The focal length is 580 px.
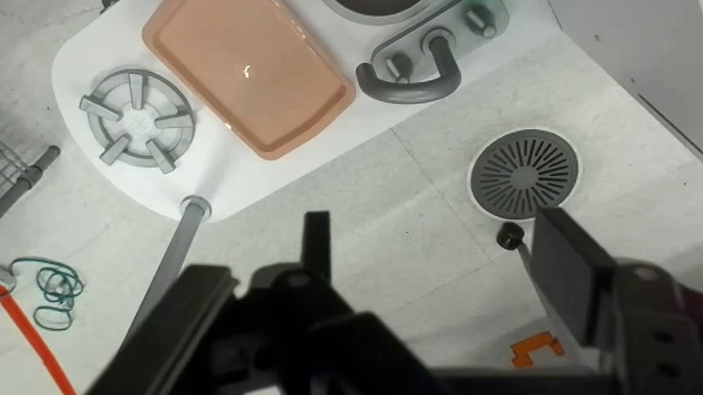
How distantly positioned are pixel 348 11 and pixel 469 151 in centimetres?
66.1

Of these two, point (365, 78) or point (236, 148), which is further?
point (236, 148)

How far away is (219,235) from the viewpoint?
1.41 m

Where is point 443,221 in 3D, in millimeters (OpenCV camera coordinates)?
(215, 56, 1353)

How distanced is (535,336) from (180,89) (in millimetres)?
1190

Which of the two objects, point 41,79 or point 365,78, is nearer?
point 365,78

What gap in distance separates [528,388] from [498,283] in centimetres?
140.2

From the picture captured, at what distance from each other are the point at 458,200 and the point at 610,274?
3.933 feet

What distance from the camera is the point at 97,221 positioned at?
136.6cm

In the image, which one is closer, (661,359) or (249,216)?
(661,359)

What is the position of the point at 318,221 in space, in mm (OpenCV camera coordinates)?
(-9, 6, 155)

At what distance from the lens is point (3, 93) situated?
118.2cm

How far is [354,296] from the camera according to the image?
1509 millimetres

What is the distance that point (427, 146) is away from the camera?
1.24 metres

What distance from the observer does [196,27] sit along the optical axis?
0.64m

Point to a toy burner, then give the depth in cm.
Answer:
(139, 121), 71.4 cm

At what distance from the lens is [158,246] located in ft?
4.62

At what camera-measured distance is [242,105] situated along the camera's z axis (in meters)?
0.69
